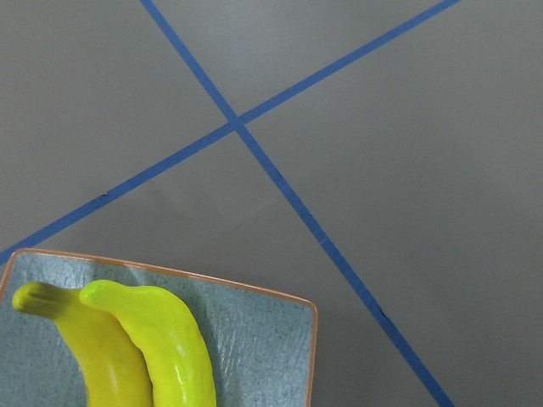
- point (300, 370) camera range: 25.7 cm.
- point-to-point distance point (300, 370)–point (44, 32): 39.6 cm.
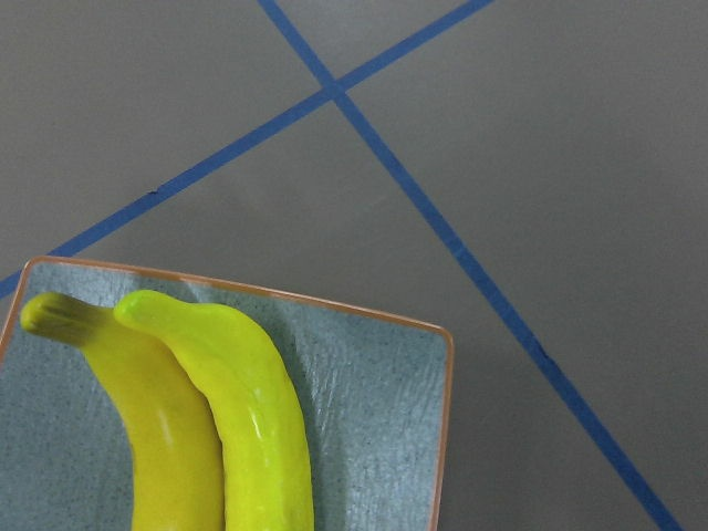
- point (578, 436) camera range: 29.3 cm.
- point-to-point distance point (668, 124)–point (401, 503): 30.1 cm.
